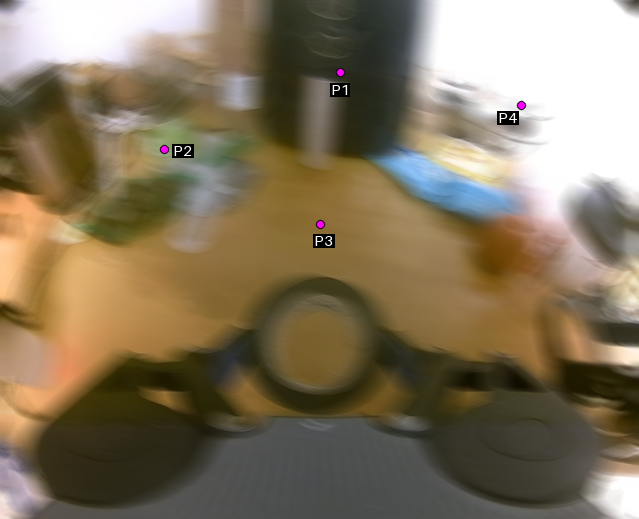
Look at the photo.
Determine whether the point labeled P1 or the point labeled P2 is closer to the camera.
The point labeled P1
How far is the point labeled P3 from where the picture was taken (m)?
0.377 m
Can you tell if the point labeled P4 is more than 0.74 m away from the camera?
No
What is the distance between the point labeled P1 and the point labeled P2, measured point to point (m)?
0.287 m
